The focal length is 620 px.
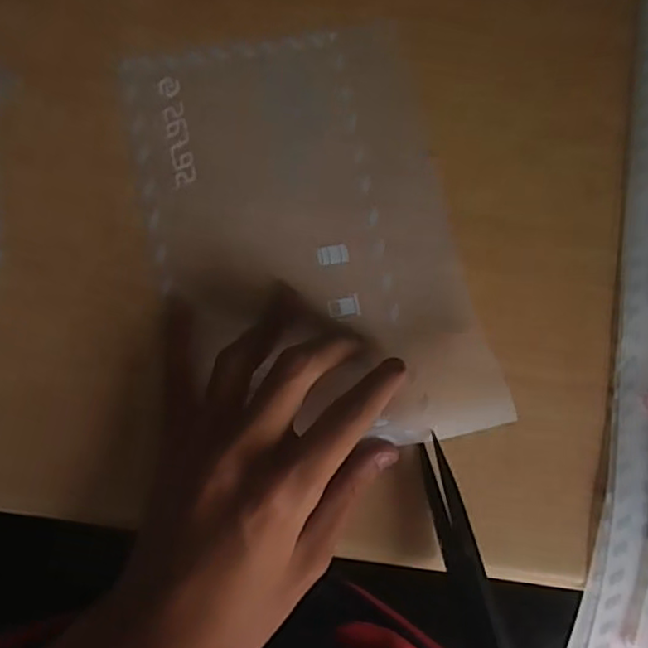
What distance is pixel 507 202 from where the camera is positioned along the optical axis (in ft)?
0.996

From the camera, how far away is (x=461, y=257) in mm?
296

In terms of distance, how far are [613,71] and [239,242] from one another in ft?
0.694

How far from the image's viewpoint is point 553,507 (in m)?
0.286

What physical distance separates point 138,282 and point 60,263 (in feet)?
0.118

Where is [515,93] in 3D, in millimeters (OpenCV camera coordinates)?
(96, -115, 312)

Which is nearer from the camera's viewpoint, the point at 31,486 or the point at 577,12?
the point at 31,486

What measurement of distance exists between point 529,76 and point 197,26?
166mm

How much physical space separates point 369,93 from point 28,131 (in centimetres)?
16.0

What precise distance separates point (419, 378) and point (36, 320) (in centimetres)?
17.2

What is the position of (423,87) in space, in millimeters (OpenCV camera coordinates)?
(49, -116, 305)

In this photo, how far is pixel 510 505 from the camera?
284 millimetres

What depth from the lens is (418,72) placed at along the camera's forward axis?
30.5 centimetres

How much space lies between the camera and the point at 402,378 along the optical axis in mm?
271

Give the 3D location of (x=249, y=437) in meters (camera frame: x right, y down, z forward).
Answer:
(-0.027, 0.042, 0.231)

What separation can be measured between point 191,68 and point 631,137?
0.222 metres

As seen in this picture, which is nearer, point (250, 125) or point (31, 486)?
point (31, 486)

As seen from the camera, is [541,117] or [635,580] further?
[541,117]

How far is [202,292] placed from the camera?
28.4 cm

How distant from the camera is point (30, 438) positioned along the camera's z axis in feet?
0.887

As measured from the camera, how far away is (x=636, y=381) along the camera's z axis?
0.297 metres
